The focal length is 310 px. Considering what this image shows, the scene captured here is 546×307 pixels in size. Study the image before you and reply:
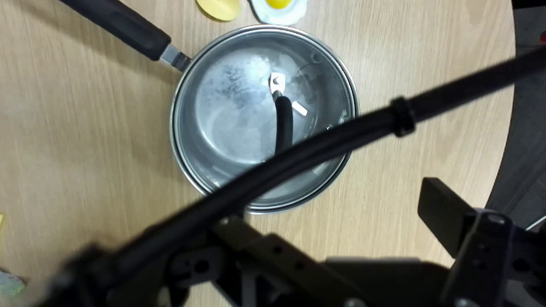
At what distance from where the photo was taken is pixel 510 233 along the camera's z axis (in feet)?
0.358

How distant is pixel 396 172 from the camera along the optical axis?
452 mm

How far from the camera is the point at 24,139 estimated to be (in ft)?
1.074

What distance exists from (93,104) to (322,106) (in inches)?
9.89

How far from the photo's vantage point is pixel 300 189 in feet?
1.097

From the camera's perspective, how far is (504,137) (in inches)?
18.63

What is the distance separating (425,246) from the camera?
509 mm

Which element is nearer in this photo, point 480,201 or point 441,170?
point 441,170

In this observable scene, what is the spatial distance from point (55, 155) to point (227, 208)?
33.0 cm

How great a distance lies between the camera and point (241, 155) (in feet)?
1.263

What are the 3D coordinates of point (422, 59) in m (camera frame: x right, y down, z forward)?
(0.190, -0.123, 0.405)

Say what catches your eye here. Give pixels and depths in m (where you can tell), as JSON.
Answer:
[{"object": "toy fried egg", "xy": [279, 10]}, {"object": "black arched lid knob", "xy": [284, 121], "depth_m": 0.233}, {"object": "steel pot", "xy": [222, 115], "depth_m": 0.367}]

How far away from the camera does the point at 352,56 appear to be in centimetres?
38.5

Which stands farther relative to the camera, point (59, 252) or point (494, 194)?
point (494, 194)

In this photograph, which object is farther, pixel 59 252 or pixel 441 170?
pixel 441 170

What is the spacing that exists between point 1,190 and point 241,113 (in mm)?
271

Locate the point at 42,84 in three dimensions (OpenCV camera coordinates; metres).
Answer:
(-0.235, -0.071, 0.316)

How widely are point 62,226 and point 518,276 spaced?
423 mm
